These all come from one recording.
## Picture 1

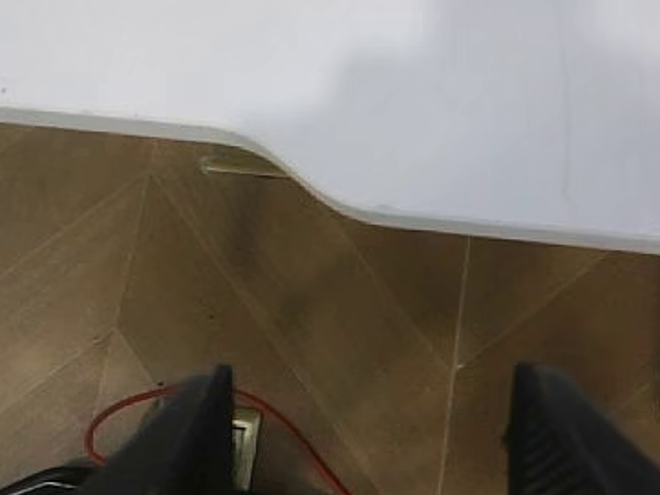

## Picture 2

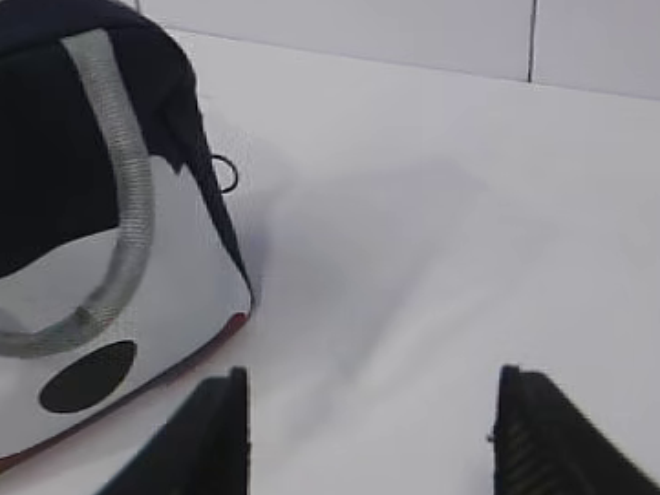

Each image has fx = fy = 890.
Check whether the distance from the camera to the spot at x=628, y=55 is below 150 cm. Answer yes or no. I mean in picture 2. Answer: Yes.
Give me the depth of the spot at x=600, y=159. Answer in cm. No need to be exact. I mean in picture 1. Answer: 30
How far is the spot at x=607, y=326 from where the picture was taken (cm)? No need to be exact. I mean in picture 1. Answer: 107
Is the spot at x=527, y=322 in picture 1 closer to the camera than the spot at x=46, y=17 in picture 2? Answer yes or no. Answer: No.
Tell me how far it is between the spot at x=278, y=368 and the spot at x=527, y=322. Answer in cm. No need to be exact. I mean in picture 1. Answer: 31
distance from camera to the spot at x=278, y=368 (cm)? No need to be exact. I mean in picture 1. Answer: 111
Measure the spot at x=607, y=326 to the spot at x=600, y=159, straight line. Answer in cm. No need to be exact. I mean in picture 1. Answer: 81
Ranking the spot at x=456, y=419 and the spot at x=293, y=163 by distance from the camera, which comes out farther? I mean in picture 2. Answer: spot at x=293, y=163
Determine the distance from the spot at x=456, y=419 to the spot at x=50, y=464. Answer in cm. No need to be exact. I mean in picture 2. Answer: 21
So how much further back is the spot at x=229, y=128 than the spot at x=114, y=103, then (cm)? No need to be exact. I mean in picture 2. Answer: 34
